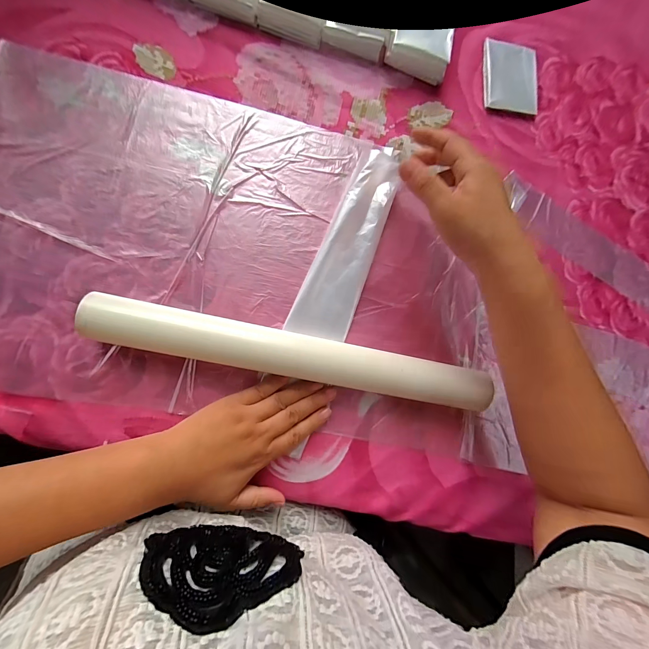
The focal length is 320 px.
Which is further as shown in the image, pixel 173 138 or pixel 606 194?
pixel 606 194

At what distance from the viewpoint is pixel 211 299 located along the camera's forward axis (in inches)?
11.68

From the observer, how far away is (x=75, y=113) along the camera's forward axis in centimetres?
28.7

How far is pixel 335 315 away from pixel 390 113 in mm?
227

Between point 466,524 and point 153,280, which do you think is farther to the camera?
point 466,524

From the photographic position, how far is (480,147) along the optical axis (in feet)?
1.15

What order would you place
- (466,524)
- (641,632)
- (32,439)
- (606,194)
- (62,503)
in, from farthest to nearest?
1. (606,194)
2. (466,524)
3. (32,439)
4. (62,503)
5. (641,632)

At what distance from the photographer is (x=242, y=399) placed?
277 mm

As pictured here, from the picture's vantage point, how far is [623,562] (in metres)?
0.18

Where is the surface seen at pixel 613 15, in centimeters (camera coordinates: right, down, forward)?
(35.3, -37.7, 38.5)

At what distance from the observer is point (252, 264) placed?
1.000 ft

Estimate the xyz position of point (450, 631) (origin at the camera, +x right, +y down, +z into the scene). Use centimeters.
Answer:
(8.3, 20.2, 20.7)

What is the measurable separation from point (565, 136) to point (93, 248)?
0.52 m

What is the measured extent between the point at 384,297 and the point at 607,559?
240mm

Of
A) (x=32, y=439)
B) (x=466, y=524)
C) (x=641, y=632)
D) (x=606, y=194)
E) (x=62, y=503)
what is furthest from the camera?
(x=606, y=194)

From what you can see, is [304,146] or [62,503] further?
[304,146]

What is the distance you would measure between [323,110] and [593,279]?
1.162 ft

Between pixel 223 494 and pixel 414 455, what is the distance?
18.2 cm

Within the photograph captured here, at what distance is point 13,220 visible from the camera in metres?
0.27

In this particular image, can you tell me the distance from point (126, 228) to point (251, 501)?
0.883 ft

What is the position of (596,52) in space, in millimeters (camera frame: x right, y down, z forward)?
(329, -329, 382)

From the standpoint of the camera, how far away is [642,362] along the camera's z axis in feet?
1.19

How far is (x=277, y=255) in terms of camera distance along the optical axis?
309 mm
